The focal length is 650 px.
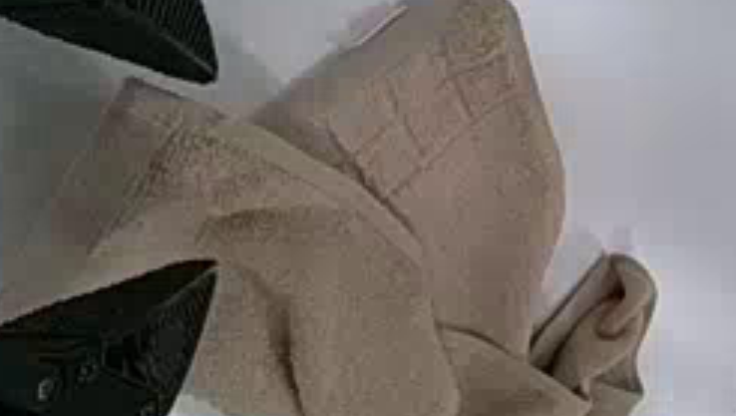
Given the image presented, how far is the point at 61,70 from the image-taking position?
0.203m

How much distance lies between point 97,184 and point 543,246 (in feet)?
0.736

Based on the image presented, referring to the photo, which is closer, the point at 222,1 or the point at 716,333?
the point at 222,1

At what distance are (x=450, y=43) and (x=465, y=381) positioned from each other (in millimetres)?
184

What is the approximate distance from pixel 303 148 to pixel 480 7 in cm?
9.3

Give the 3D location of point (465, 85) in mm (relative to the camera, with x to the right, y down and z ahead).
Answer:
(43, -54, 277)

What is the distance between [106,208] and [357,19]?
112mm

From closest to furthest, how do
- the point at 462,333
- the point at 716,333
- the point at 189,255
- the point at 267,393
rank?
1. the point at 189,255
2. the point at 267,393
3. the point at 462,333
4. the point at 716,333

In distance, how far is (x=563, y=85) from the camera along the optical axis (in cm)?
32.6

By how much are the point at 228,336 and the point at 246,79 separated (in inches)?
3.98

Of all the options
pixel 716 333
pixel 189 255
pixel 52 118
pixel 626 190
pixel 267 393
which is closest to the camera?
pixel 52 118

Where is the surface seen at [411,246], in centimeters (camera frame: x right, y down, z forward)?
(2.0, 1.7, 29.5)

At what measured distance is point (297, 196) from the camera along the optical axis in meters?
0.243

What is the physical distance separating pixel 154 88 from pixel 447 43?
0.399ft

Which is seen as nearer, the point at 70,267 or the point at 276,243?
the point at 70,267

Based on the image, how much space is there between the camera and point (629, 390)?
0.431m

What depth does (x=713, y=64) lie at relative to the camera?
0.397m

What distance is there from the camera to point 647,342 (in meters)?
0.509

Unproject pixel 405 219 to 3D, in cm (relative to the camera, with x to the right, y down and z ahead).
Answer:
(1.8, 0.5, 29.5)

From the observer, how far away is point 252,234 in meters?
0.250

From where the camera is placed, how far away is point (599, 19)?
320mm

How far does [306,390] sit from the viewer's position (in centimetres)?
28.2

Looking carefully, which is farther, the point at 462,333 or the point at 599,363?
the point at 599,363
